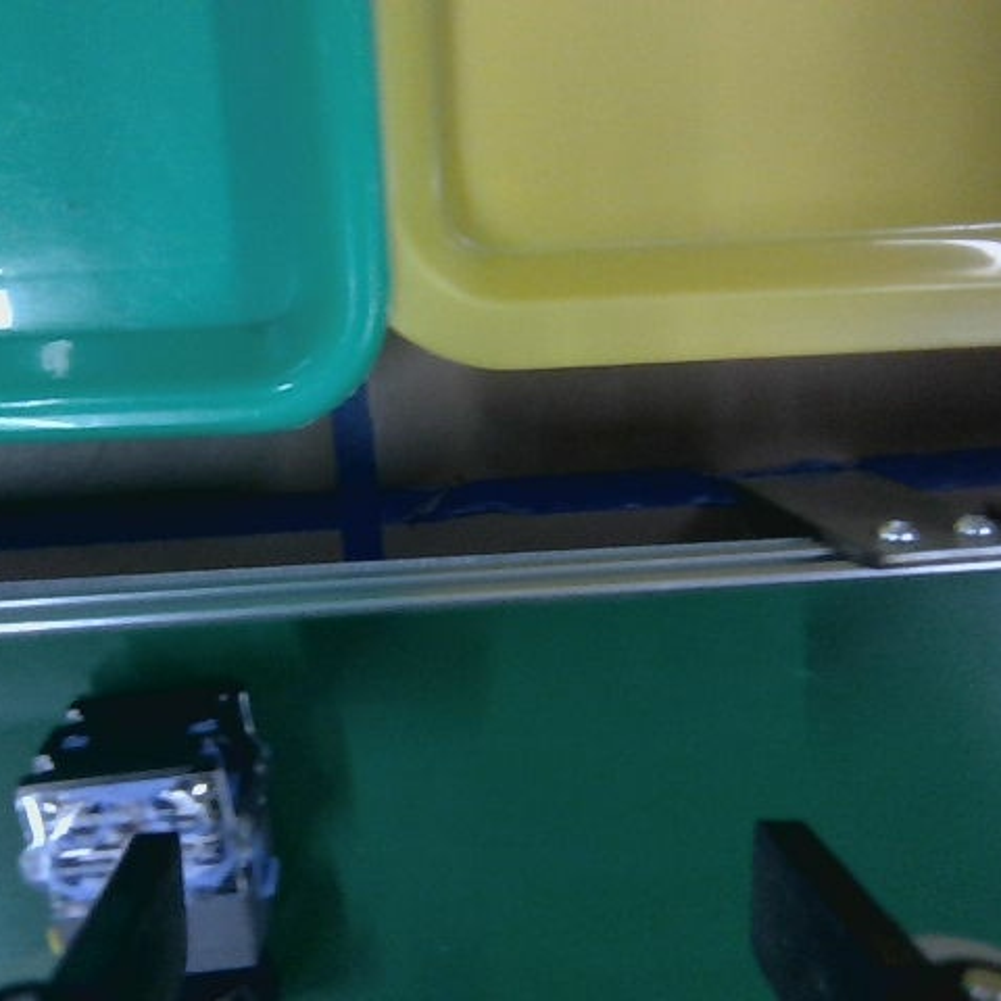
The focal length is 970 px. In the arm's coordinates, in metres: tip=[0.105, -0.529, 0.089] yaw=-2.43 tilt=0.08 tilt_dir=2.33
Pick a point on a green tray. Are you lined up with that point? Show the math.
Green tray: pixel (21, 217)
Going straight down, the gripper lands at: (451, 776)
Offset right in the picture ≈ -0.093 m
Offset up in the picture ≈ 0.111 m
Picture right, in the arm's axes = (cos(yaw), sin(yaw)) = (cos(-2.43), sin(-2.43)) = (-0.757, -0.653)
Picture up, in the arm's axes = (-sin(yaw), cos(yaw)) = (0.653, -0.757)
Move = offset right × picture right + offset up × picture up = -0.093 × (-0.757, -0.653) + 0.111 × (0.653, -0.757) = (0.143, -0.023) m
Target = tip + move = (0.105, -0.529) + (0.143, -0.023) = (0.248, -0.552) m
Length of the move = √(0.143² + (-0.023)²) = 0.145 m
Lined up (within 0.02 m)? 0.145 ≥ 0.02, so no
